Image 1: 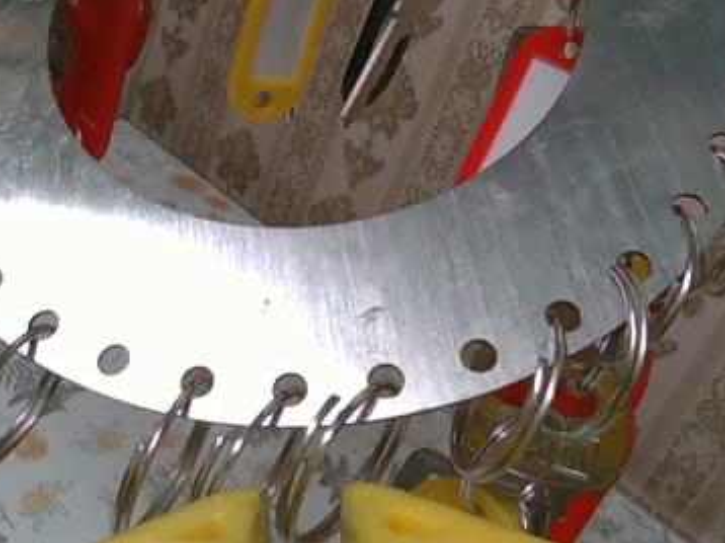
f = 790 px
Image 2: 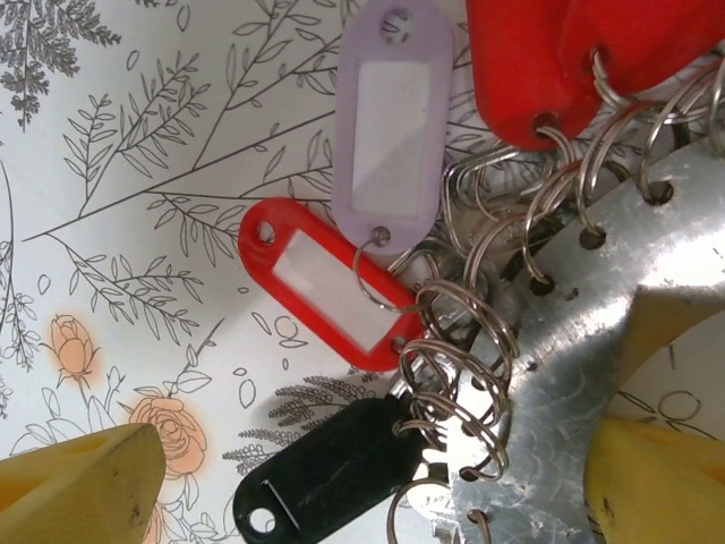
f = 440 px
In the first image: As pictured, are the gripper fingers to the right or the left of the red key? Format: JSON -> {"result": "right"}
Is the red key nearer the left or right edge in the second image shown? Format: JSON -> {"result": "right"}
